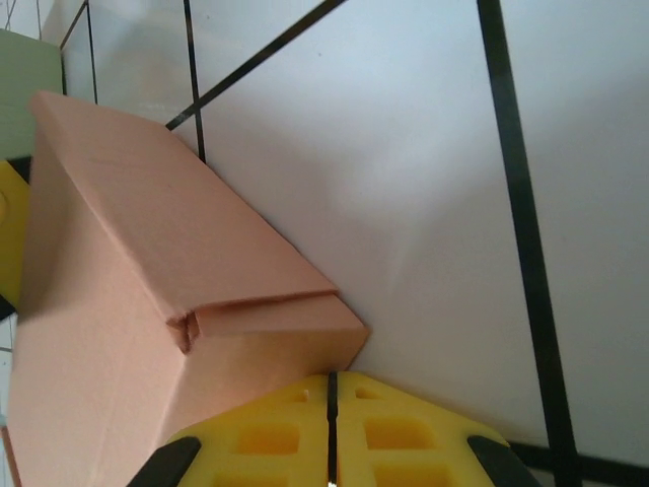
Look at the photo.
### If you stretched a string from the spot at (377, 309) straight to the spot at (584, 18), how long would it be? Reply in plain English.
The real-world distance between the spot at (377, 309) and the spot at (584, 18) is approximately 63 mm.

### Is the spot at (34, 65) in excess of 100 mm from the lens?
Yep.

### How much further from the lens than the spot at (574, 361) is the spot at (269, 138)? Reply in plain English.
The depth gap between the spot at (574, 361) and the farther spot at (269, 138) is 50 mm.

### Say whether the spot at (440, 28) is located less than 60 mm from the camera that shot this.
Nope.

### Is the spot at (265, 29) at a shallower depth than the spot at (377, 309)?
Nope.

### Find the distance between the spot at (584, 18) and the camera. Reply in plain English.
The spot at (584, 18) has a depth from the camera of 61 mm.

